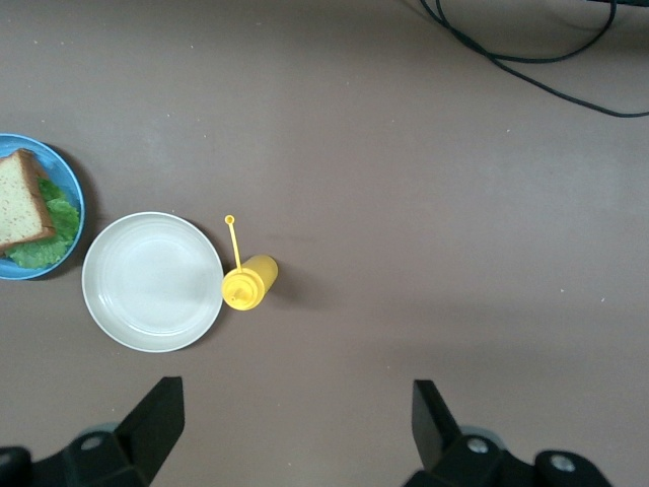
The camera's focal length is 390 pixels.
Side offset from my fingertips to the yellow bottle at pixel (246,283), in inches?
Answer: Left by 2.9 inches.
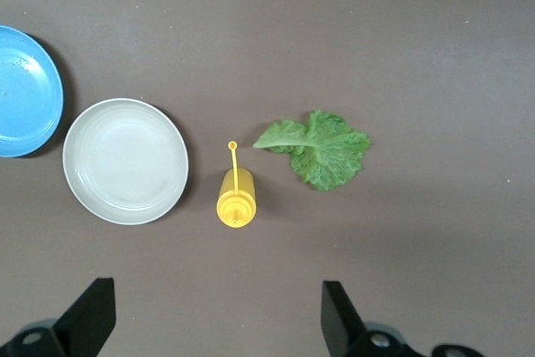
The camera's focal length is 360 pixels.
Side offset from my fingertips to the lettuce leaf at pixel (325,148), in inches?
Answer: Right by 5.3 inches.
